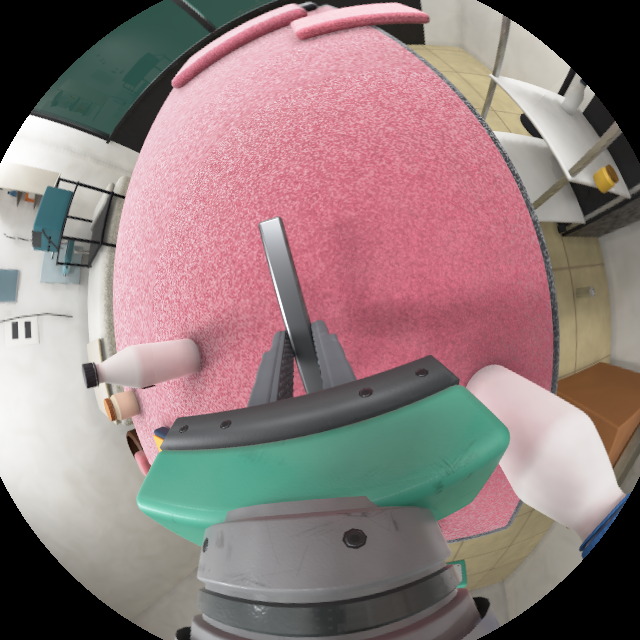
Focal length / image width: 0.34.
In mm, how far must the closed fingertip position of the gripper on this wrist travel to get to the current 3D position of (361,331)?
71

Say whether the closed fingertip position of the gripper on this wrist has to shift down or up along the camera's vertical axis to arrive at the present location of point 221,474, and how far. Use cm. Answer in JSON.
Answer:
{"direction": "down", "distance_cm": 2.6}

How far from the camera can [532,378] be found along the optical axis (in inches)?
6.14

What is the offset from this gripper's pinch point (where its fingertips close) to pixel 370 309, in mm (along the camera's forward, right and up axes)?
(36, 68, 27)

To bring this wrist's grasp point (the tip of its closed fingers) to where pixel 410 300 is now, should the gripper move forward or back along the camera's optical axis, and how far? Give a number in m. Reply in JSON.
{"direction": "forward", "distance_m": 0.022}

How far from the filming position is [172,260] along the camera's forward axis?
13.04 inches

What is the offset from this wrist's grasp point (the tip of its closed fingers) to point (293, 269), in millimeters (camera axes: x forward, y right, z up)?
(-14, -6, 57)

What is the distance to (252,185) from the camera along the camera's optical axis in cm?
26.7

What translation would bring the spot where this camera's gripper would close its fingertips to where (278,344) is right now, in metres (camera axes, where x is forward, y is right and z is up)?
(-0.033, -0.015, -0.002)

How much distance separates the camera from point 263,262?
0.856 ft

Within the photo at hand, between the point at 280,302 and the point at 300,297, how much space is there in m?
0.02

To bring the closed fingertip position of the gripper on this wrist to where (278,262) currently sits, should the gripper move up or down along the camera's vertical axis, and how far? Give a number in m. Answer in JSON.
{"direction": "up", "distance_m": 0.063}

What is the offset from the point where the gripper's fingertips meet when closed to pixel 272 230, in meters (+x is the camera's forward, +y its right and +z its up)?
(-0.018, -0.024, 0.091)

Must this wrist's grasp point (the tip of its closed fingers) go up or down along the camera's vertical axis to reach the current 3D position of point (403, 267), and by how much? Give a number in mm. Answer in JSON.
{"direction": "up", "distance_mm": 70}

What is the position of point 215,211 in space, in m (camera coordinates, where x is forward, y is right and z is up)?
(0.291, -0.171, 0.177)

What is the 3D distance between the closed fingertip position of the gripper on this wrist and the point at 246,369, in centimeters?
13.4

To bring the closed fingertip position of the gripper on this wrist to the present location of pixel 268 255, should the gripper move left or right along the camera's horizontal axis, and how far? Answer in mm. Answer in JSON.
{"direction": "left", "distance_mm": 27}

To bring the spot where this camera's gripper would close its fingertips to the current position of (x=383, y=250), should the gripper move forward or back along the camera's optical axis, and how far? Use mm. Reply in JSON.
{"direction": "forward", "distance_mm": 29}

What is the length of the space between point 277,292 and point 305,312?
1.11 inches

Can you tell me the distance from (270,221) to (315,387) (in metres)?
0.15
